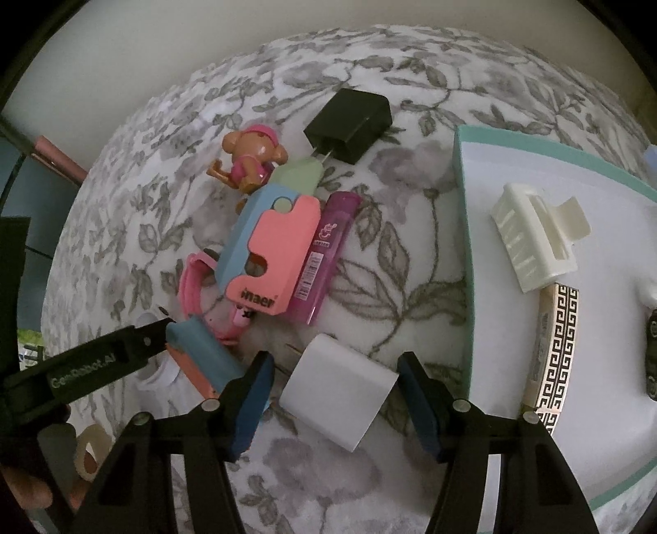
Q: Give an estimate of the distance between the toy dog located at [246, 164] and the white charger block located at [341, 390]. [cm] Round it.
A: 13
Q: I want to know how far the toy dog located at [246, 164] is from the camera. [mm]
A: 132
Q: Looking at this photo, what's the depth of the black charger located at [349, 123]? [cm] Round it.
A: 13
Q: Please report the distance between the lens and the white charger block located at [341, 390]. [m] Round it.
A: 0.10
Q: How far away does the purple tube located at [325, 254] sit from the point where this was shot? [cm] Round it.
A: 13
